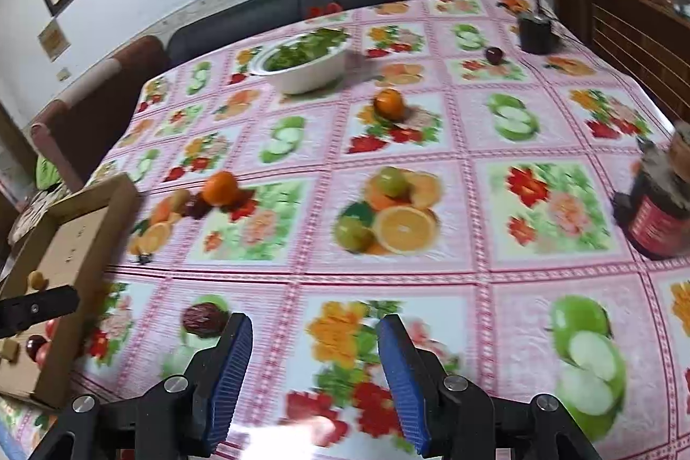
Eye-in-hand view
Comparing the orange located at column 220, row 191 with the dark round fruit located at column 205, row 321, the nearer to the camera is the dark round fruit.
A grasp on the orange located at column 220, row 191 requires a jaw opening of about 3.5 cm.
